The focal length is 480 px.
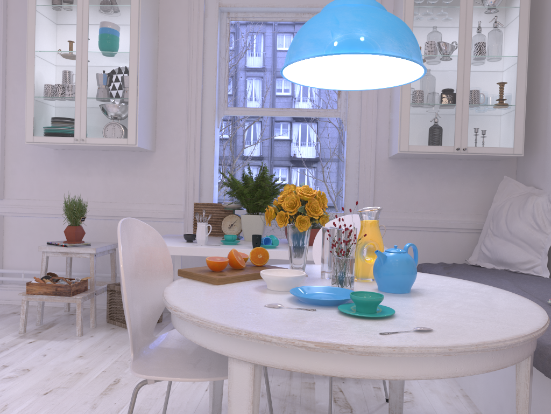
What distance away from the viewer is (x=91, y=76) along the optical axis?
11.0ft

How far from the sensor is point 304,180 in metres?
6.99

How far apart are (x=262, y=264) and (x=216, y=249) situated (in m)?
0.92

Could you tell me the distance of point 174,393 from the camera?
2.20 m

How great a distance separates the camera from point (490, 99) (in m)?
3.16

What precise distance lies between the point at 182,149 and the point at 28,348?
1732 millimetres

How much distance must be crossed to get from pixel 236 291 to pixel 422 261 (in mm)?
2483

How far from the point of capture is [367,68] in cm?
211

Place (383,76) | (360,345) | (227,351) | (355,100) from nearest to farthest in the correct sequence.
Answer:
(360,345) < (227,351) < (383,76) < (355,100)

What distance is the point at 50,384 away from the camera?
7.40ft

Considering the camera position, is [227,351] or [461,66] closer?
[227,351]

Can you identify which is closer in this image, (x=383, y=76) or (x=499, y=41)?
(x=383, y=76)

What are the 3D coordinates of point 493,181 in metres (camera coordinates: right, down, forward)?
(1.63, -0.19, 3.56)

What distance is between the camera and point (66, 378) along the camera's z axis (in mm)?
2340

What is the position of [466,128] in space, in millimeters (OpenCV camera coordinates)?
(1273, -525, 3175)

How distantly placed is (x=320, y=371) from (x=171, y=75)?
3160 millimetres

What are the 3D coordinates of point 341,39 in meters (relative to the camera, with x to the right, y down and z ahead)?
(0.23, -0.57, 1.63)

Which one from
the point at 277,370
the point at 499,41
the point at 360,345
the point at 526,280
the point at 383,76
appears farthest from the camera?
the point at 499,41

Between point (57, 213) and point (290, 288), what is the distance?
9.51ft

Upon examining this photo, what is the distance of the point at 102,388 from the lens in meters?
2.23

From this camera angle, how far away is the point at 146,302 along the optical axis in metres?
1.56

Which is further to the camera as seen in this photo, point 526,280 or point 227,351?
point 526,280

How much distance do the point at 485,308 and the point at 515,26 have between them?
253cm
